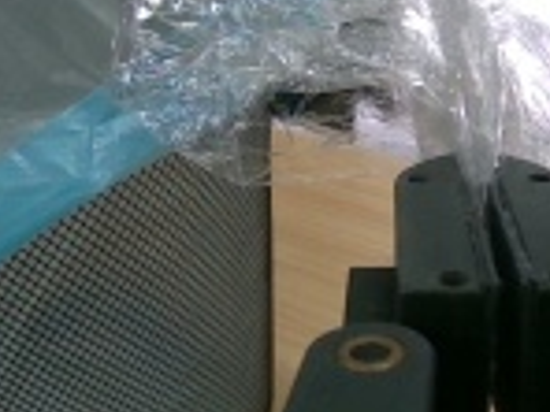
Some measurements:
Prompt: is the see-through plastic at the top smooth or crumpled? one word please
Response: crumpled

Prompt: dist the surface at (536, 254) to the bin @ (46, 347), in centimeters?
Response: 23.1

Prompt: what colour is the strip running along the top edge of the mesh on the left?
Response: light blue

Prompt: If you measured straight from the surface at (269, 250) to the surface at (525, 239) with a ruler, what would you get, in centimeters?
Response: 28.7

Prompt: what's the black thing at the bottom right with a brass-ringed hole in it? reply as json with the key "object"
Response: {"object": "gripper"}

